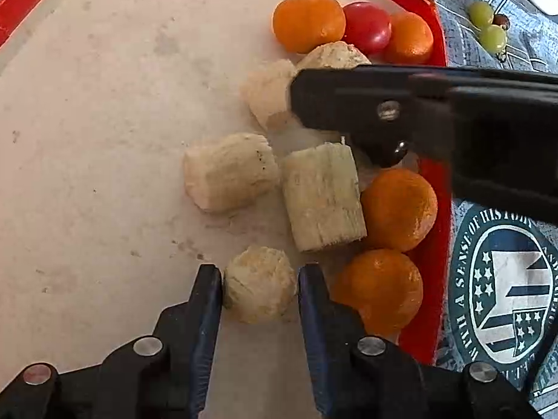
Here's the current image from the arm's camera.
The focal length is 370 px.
Switching this landscape shot to portrait by rotating it 90 degrees to the right, is the red tomato @ (366, 23) below or above the beige fruit chunk @ (224, 173)?
[A] below
[B] above
A
If this image were mirrored left-to-right, would the beige fruit chunk @ (224, 173) then be to the right or left of the red tomato @ (366, 23)?
[A] left
[B] right
B
To drag a selection box from the center of the beige fruit chunk @ (224, 173) to the center of the red tomato @ (366, 23) in top-origin pixel coordinates, would the y displacement be positive or negative?
[A] positive
[B] negative
B
